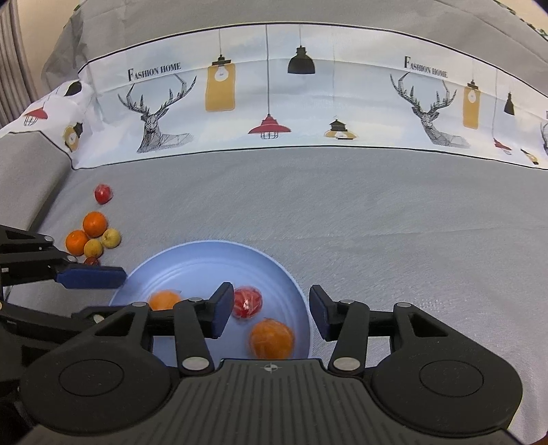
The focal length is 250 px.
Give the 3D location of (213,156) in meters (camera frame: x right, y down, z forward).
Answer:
(-0.102, -0.128, 0.432)

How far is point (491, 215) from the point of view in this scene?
12.17 inches

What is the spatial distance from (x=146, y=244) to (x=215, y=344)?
164 millimetres

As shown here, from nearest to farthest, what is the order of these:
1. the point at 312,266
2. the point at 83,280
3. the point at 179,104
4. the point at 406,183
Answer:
the point at 83,280, the point at 312,266, the point at 406,183, the point at 179,104

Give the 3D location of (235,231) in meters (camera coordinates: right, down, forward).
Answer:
(-0.044, 0.002, 0.316)

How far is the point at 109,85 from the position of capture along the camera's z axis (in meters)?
0.447

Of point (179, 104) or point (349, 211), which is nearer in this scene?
point (349, 211)

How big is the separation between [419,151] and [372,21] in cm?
31.1

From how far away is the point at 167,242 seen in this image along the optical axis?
1.011 ft

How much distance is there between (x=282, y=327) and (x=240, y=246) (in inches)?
3.98

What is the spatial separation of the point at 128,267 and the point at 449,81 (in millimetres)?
761

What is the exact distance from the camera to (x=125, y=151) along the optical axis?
1.559 feet

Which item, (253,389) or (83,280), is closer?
(253,389)

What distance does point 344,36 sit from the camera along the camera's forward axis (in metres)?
0.414

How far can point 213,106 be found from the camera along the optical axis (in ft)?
1.590

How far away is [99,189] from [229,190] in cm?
22.6

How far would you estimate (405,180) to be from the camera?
37.0 cm

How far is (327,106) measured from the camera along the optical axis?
489 millimetres

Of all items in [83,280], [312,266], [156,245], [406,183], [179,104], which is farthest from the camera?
[179,104]

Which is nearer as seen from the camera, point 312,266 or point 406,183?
point 312,266

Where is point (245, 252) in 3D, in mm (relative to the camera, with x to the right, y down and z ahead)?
(-27, 24, 268)

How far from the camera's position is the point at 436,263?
26.4 centimetres
